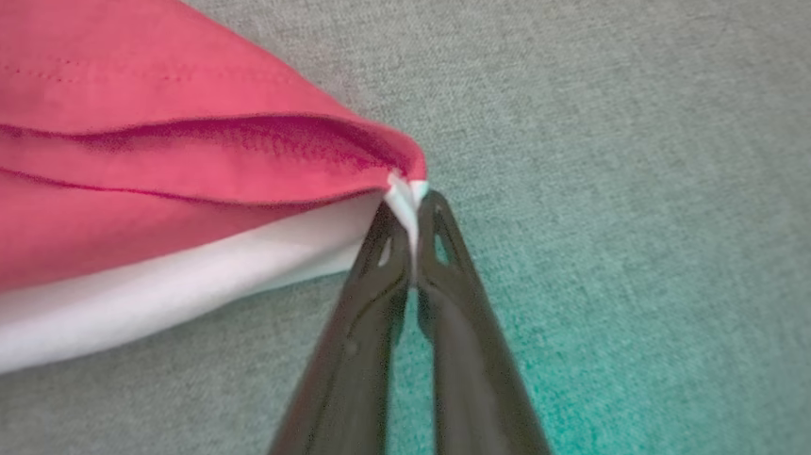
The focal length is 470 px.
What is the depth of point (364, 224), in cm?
10.0
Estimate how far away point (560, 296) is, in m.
0.105
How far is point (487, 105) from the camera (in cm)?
11.9
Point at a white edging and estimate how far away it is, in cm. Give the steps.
Location: (87, 320)
Opposite edges: (83, 276), (103, 349)
Size in pixels = √((103 − 83)² + (349 − 276)²) = 76 px
True size ≈ 1.5 cm
Distance from the camera = focal length × true size ÷ size in pixels = 470 × 1.5 ÷ 76 = 9.3 cm
